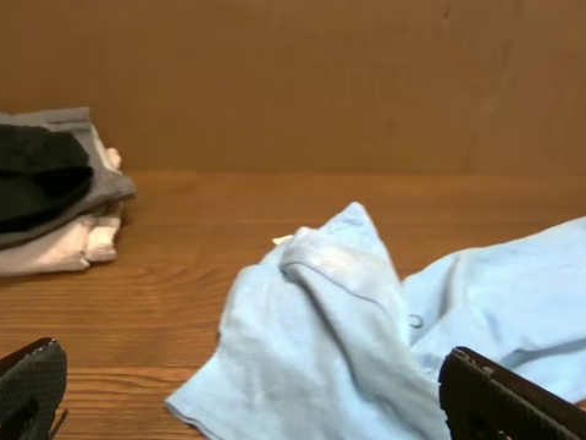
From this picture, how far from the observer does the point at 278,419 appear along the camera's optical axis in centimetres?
25.8

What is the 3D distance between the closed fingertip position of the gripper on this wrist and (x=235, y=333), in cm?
21.4

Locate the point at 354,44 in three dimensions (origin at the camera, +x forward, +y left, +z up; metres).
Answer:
(0.532, -0.080, 0.231)

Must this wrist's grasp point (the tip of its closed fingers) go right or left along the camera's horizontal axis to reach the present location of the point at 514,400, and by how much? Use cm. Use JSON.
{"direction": "right", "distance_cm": 4.9}

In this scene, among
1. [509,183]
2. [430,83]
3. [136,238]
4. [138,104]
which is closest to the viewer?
[136,238]

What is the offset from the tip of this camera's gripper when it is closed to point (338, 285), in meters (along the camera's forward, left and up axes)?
(0.208, -0.043, -0.015)

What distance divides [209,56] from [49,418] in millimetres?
505

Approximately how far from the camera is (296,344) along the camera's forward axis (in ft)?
0.93

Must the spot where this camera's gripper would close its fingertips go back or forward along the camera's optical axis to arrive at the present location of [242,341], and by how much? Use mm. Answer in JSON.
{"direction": "forward", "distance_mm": 198}

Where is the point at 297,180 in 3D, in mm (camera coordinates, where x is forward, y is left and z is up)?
(592, -4, 59)

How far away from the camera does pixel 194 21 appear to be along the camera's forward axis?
1.603ft

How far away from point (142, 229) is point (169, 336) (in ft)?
0.56

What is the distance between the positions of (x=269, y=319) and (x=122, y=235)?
0.22 meters

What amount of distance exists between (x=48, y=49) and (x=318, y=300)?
0.47 meters

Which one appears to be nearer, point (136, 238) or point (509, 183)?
point (136, 238)

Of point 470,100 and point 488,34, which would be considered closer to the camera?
point 488,34

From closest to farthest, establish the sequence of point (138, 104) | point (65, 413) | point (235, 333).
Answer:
point (65, 413) < point (235, 333) < point (138, 104)

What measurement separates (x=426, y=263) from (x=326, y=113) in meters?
0.26

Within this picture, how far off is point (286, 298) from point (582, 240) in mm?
394

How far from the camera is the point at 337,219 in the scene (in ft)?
1.43

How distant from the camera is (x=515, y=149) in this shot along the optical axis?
2.132 ft

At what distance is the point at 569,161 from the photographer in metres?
0.68

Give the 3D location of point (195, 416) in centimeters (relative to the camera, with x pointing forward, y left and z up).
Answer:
(25.4, 6.4, -12.9)

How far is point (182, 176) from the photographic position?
572 millimetres

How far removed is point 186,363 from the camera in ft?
0.95

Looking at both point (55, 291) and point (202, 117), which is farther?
point (202, 117)

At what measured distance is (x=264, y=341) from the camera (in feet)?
0.94
